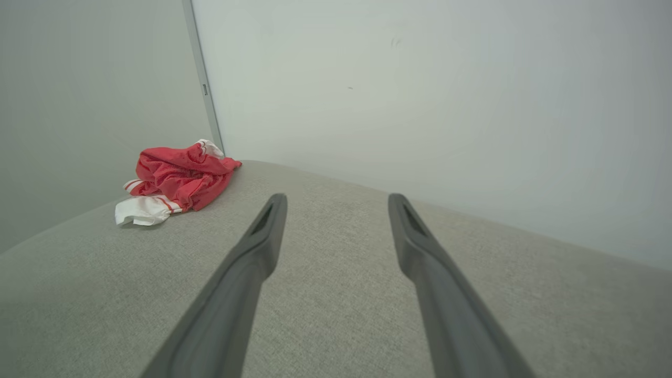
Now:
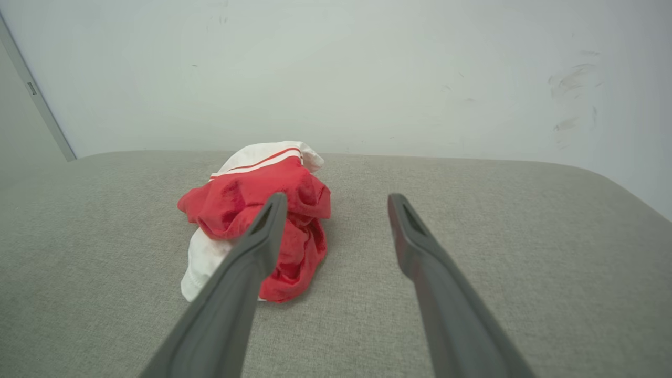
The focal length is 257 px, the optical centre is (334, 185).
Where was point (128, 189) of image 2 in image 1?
hidden
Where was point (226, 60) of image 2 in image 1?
[385, 86]
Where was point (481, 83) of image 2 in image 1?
out of view
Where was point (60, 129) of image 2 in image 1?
[218, 126]
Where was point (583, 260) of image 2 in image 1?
out of view
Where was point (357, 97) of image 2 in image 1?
[551, 153]
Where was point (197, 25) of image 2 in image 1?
[365, 47]
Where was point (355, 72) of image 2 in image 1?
[559, 120]
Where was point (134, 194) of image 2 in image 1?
hidden
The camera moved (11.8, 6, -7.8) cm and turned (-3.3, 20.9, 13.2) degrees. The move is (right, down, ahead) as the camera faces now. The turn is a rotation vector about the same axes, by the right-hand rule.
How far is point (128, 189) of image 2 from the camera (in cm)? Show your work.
In image 1: hidden, so can't triangulate
Depth: about 39.2 cm
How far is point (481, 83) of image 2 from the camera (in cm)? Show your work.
In image 1: out of view, so can't triangulate
Depth: about 53.7 cm
